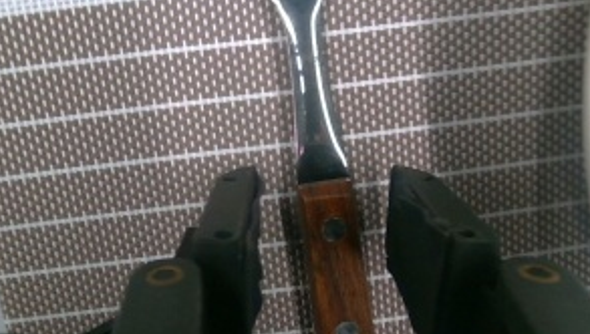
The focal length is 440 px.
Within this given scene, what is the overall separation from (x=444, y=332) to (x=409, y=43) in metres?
0.069

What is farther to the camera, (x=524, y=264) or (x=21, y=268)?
(x=21, y=268)

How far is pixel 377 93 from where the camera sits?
112mm

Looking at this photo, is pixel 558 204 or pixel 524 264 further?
pixel 558 204

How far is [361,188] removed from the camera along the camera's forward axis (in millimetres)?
117

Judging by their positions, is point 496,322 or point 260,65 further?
point 260,65

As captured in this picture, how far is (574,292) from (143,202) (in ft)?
0.312

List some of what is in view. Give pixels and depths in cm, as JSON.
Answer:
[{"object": "fork", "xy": [323, 184], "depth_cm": 10.6}]

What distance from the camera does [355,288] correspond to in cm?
9.5

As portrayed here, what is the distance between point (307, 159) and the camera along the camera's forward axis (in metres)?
0.109

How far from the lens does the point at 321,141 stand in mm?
108

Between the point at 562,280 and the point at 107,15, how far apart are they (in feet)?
0.351

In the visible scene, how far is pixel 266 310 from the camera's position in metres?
0.123

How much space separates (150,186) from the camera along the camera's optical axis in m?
0.113

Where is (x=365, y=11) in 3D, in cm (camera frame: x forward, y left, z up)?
(10.7, -1.7, 3.8)

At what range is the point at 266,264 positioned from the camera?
0.119 m

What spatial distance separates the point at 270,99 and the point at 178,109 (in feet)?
0.076

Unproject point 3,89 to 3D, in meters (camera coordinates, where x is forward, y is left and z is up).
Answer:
(0.105, 0.071, 0.019)
